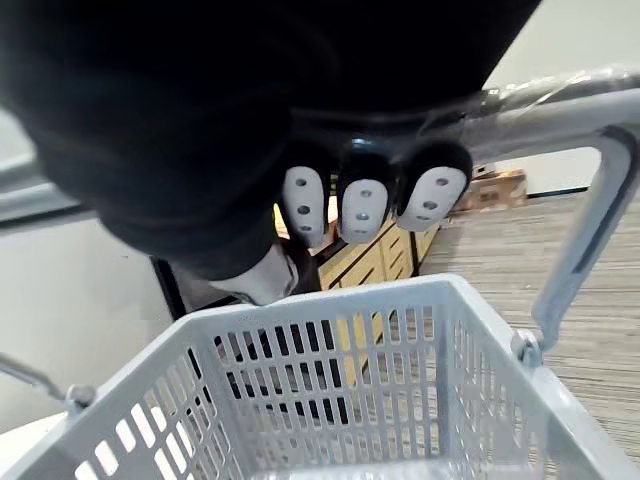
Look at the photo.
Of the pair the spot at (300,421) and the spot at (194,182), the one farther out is the spot at (300,421).
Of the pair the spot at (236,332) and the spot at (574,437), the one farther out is the spot at (236,332).
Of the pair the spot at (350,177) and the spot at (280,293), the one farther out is the spot at (280,293).
